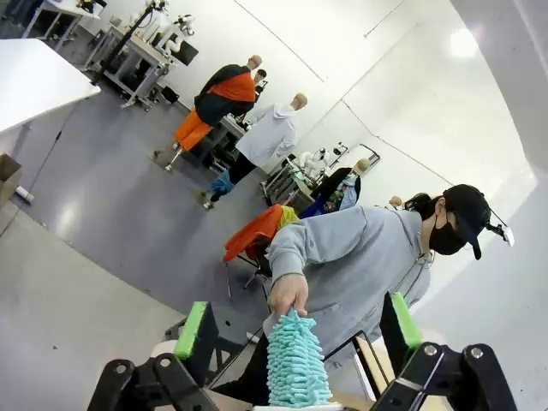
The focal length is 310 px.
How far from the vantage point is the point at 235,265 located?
9.803ft

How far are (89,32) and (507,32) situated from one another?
21.238ft

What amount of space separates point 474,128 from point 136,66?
478.0 cm

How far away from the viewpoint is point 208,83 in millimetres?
3262

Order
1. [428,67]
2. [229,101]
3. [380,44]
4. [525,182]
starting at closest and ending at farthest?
[525,182]
[229,101]
[428,67]
[380,44]

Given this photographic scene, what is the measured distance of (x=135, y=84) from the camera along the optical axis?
4184 millimetres

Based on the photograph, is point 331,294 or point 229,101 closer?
point 331,294

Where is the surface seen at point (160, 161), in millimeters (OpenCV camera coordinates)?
(-1368, -582, 3501)

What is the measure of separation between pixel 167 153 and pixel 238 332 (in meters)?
2.601

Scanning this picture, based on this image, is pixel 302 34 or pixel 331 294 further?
pixel 302 34

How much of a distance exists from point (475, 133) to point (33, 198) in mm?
4025

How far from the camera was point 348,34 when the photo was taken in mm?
5210

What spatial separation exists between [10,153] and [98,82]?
8.537ft

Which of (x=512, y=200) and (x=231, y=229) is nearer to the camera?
(x=512, y=200)

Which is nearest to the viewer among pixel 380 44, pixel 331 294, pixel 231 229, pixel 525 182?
pixel 331 294

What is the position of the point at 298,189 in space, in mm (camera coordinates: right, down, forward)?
(328, -291, 4380)

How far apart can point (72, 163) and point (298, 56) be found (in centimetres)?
460.0

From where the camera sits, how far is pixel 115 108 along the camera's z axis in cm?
357.2

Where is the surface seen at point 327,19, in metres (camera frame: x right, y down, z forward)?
(0.986, -3.603, 5.037)

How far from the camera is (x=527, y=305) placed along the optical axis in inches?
95.00

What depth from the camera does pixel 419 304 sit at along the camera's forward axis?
6.797 ft

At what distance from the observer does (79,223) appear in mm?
1842

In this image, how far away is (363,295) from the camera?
2.838 ft
